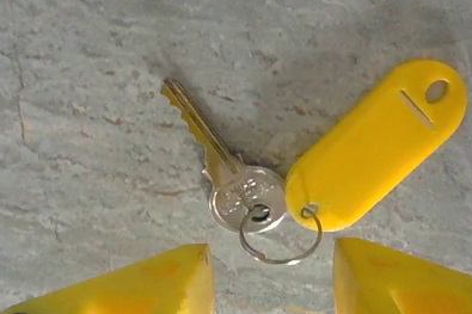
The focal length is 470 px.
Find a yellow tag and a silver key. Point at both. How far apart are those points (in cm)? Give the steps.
Yellow tag: at (412, 111), depth: about 10.3 cm
Silver key: at (245, 189), depth: about 10.8 cm
Difference across the image: about 4.1 cm
Depth difference = 10.8 - 10.3 = 0.5 cm
Straight-line distance = sqrt(difference across the image^2 + depth difference^2) = sqrt(4.1^2 + 0.5^2) = 4.1 cm
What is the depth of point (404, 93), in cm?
10.2
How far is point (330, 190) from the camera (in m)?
0.106
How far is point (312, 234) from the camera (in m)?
0.115
